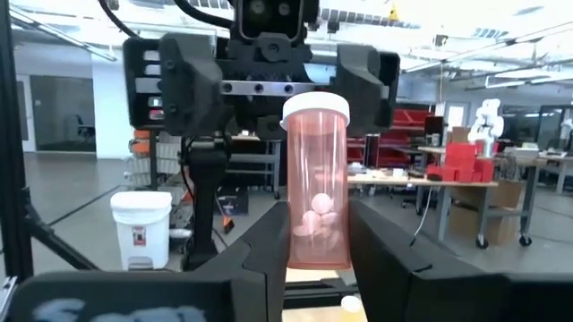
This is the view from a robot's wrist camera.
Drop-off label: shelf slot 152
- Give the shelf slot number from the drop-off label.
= Slot 152
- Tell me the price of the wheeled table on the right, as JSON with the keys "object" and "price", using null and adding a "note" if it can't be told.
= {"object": "wheeled table", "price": null, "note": "The price can't be told from the photo."}
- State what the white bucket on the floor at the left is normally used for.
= A bucket is normally used for holding or carrying things such as liquids, supplies or waste.
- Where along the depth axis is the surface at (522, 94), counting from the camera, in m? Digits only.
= 5.10
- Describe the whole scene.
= Dark gripper fingers hold a translucent pink container with a white lid and some round pale pieces inside. Behind it are black robotic equipment and a large, bright indoor workspace. Wheeled tables, red bins and a white bucket stand around the grey floor.
